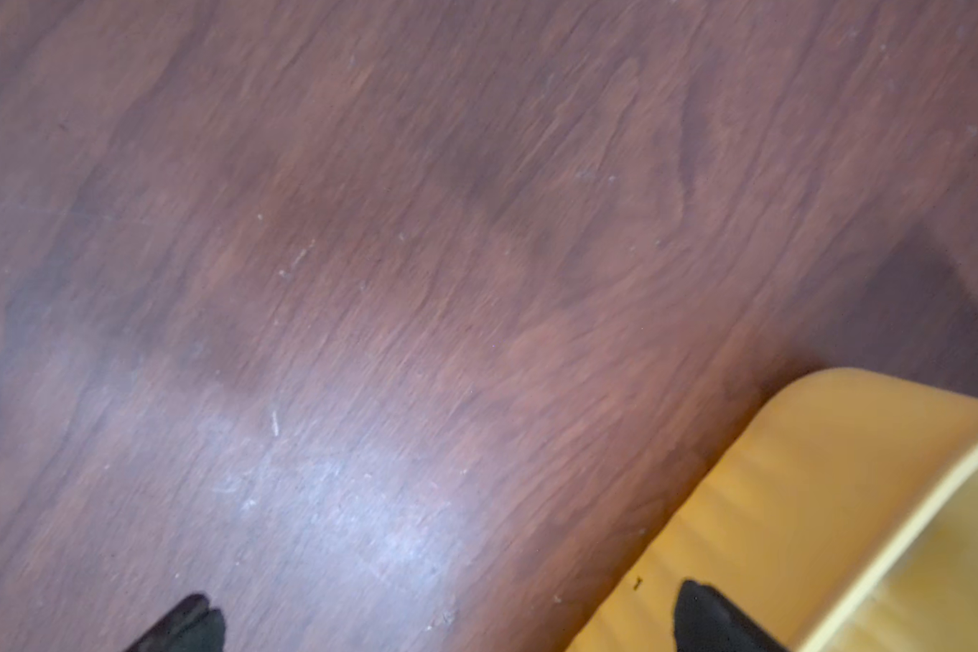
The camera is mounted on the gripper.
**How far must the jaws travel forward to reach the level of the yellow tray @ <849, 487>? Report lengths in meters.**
0.054m

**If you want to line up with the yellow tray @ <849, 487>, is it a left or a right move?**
right

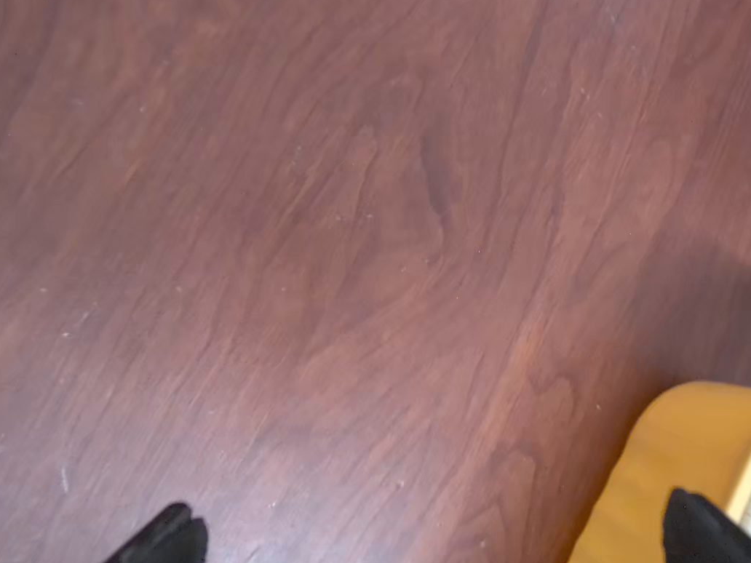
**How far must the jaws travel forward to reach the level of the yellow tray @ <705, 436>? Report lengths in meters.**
0.066m

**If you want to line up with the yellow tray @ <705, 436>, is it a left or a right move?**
right

